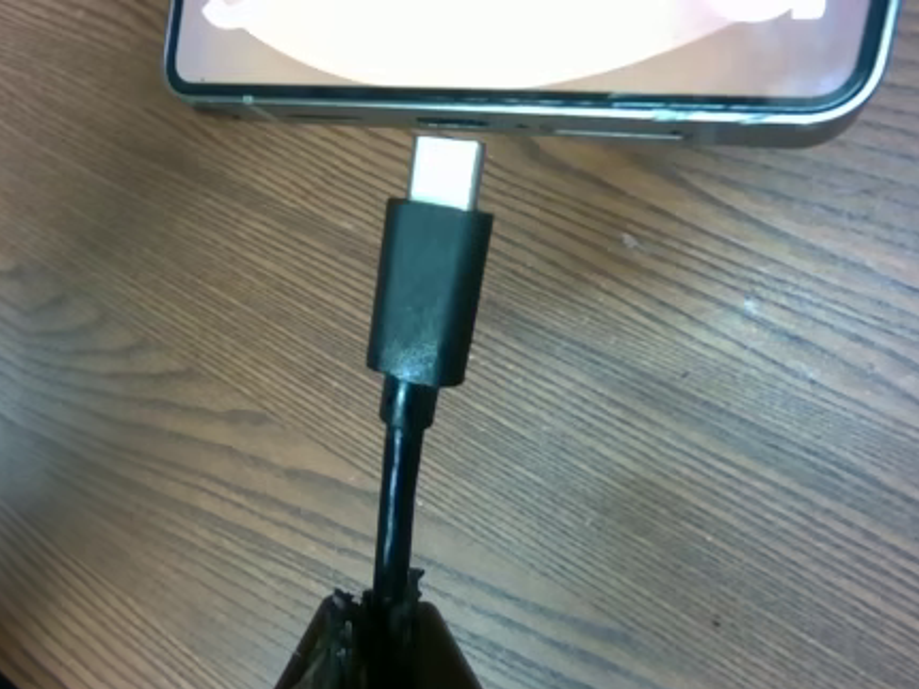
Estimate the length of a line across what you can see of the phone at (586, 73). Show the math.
Physical size ≈ 7.5 cm
Edge pixels: (167, 73), (881, 73)
Size in pixels = 881 - 167 = 714 px
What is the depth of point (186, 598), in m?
0.334
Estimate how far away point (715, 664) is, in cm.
24.8
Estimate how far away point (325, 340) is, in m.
0.312
